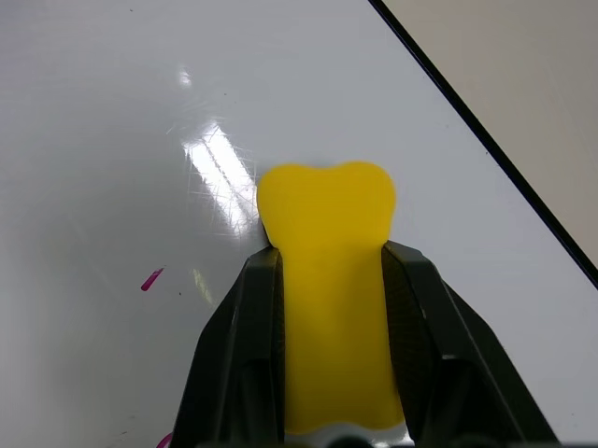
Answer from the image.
What's the distance to the point at (315, 295) from the camera position?
=> 8.9 centimeters
Which has the lower depth value, the point at (325, 112) or the point at (234, 360)?
=> the point at (234, 360)
does the point at (509, 404) sit closer to the lens than the point at (461, 105) does
Reply YES or NO.
=> YES
Could you check which is nearer to the camera, the point at (267, 97) or the point at (101, 431)?
=> the point at (101, 431)
How far is the point at (509, 404) to the point at (315, 295)?
=> 4.4 centimeters
